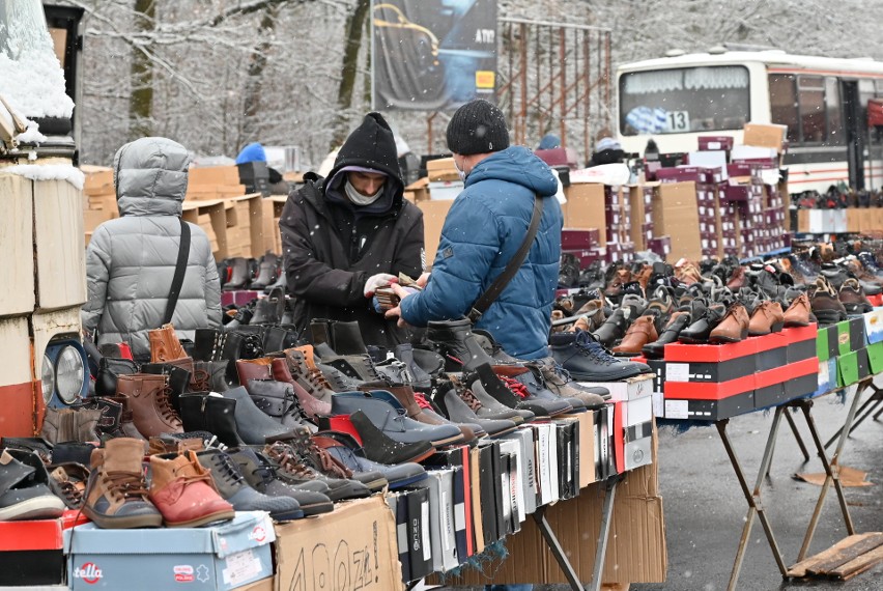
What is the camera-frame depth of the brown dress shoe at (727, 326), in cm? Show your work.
Edges: (741, 303), (710, 343)
Actual size parallel to the image plane ≈ 23.1 cm
Apparent size = √((741 − 710)² + (343 − 303)²) = 51 px
Focal length ≈ 2740 px
Depth = focal length × actual size / apparent size = 2740 × 23.1 / 51 = 1241.1 cm
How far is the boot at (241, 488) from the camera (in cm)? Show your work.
Edges: (196, 452), (296, 519)
Actual size parallel to the image plane ≈ 27.9 cm
Apparent size = √((296 − 196)² + (519 − 452)²) = 120 px
Depth = focal length × actual size / apparent size = 2740 × 27.9 / 120 = 637.0 cm
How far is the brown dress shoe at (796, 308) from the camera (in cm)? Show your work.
Edges: (801, 292), (801, 326)
Actual size parallel to the image plane ≈ 16.9 cm
Apparent size = 326 − 292 = 34 px
Depth = focal length × actual size / apparent size = 2740 × 16.9 / 34 = 1361.9 cm
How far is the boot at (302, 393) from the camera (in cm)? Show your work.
Edges: (272, 359), (329, 416)
Actual size parallel to the image plane ≈ 24.3 cm
Apparent size = √((329 − 272)² + (416 − 359)²) = 81 px
Depth = focal length × actual size / apparent size = 2740 × 24.3 / 81 = 822.0 cm
